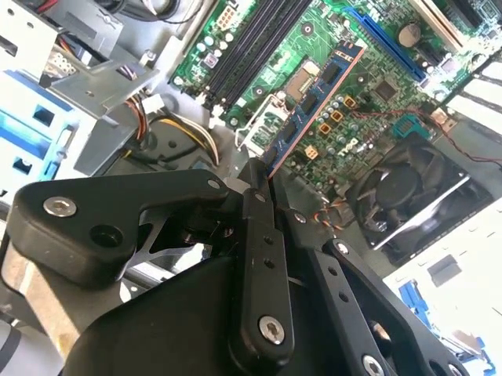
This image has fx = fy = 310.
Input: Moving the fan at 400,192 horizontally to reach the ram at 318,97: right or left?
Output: Left
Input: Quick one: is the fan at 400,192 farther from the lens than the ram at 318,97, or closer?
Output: Farther
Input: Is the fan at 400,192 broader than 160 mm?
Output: No
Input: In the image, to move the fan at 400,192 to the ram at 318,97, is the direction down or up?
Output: Up
